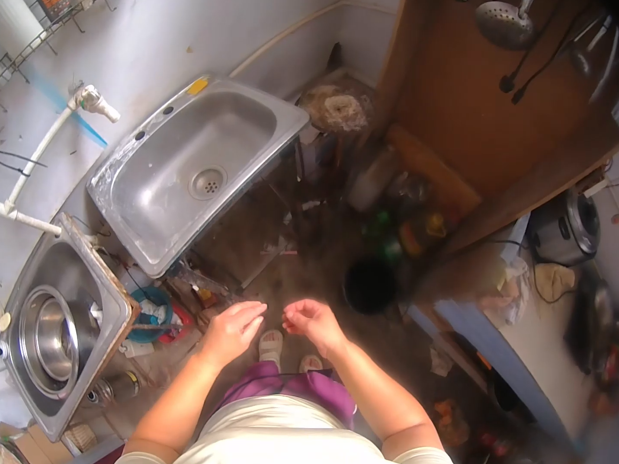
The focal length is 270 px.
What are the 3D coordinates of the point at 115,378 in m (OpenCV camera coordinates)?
(-0.956, 0.725, 0.920)

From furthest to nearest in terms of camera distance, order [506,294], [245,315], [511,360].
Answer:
[511,360], [506,294], [245,315]

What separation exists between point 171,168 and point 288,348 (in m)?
1.050

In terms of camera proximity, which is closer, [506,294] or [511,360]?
[506,294]

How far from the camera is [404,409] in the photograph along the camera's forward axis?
314mm

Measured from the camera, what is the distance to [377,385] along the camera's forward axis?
34.6cm

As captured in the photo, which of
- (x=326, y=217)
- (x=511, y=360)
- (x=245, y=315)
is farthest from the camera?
(x=326, y=217)

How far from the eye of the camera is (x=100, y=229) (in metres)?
0.594

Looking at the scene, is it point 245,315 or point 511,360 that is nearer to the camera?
point 245,315

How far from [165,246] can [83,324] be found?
1.150 ft

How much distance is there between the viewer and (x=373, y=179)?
117.1 cm

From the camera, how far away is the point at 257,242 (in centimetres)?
124.6

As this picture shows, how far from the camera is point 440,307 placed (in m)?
0.860

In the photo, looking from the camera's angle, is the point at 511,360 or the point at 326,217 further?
the point at 326,217

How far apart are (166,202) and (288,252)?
75.5cm

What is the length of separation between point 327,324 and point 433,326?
3.112ft

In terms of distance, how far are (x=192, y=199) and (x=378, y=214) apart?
2.781ft

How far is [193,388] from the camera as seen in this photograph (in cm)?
31.7

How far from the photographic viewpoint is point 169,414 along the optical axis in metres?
0.279

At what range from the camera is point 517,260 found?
1.905 feet

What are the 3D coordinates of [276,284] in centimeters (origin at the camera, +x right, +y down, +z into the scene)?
(-16.2, 25.5, 127.9)

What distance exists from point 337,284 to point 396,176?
0.599 metres

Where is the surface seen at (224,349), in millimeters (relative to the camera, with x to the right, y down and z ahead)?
(-122, 171, 348)
